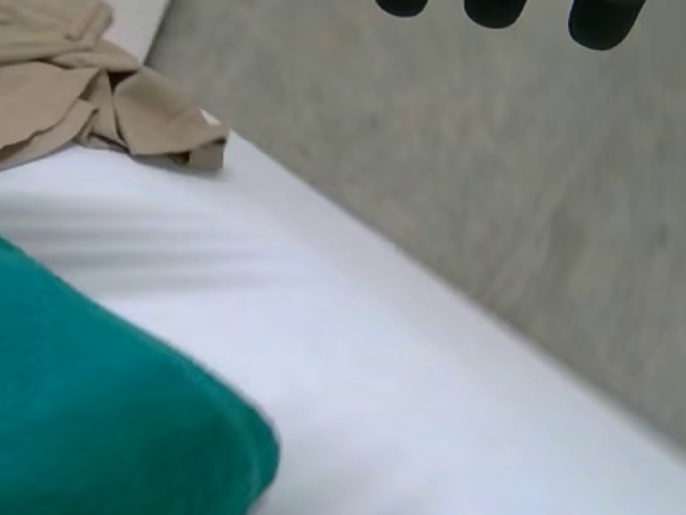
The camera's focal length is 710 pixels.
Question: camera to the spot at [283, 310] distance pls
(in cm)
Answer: Approximately 46.9 centimetres.

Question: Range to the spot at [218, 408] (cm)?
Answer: The depth is 26.4 centimetres.

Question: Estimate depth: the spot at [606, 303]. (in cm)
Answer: I'd say 67.2 centimetres.

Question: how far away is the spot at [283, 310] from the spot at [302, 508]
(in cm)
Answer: roughly 18.5 centimetres

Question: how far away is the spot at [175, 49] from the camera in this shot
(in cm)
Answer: The depth is 94.2 centimetres.

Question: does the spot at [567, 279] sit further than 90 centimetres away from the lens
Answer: No.

